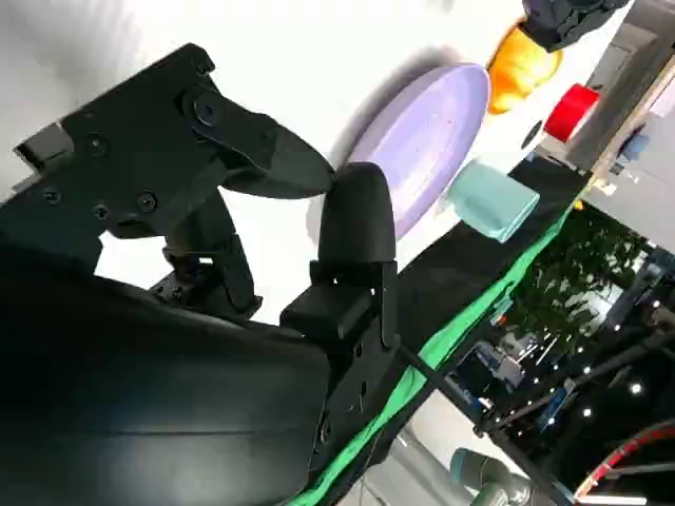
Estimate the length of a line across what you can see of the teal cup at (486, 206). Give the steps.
True size ≈ 8.3 cm
Edges: (474, 228), (506, 174)
Apparent size = sqrt((506 - 474)^2 + (228 - 174)^2) = 63 px
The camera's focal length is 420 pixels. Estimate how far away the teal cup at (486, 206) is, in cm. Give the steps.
Distance from the camera = focal length * true size / apparent size = 420 * 8.3 / 63 = 55.3 cm
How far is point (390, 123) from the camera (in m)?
0.274
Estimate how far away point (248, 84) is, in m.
0.200
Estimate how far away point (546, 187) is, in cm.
110.3
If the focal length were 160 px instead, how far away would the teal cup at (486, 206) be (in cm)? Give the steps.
Distance from the camera = focal length * true size / apparent size = 160 * 8.3 / 63 = 21.1 cm
